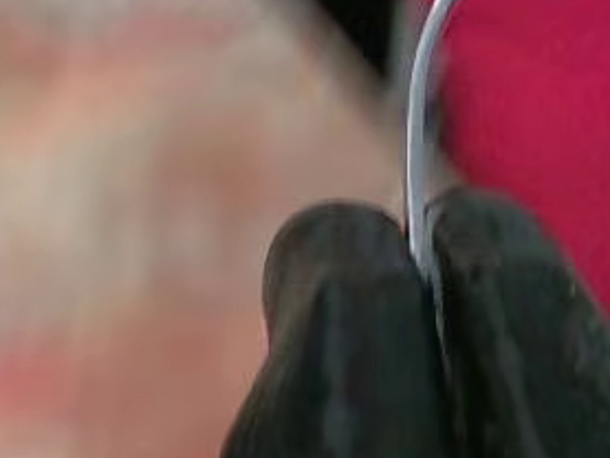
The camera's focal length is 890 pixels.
Estimate how far from the lens the point at (x=234, y=172) is.

374 millimetres

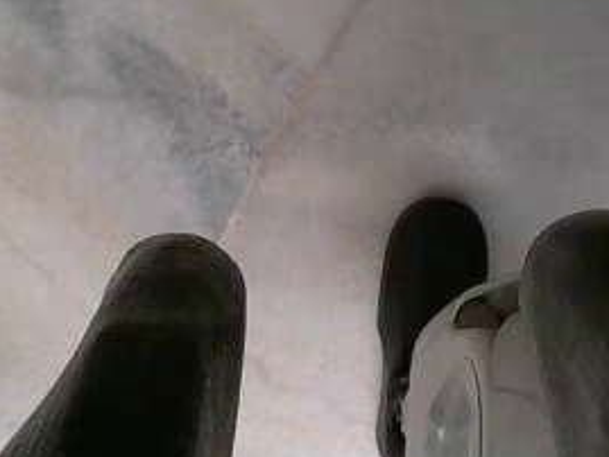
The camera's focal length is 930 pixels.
Estimate how far from the lens the point at (x=14, y=141) is.

635 millimetres

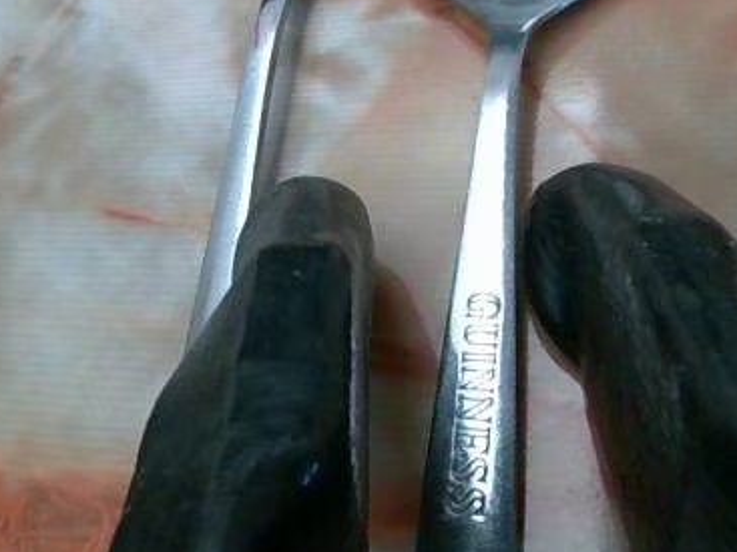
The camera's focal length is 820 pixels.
Estimate how far from the lens the point at (x=468, y=7) is.

121 millimetres

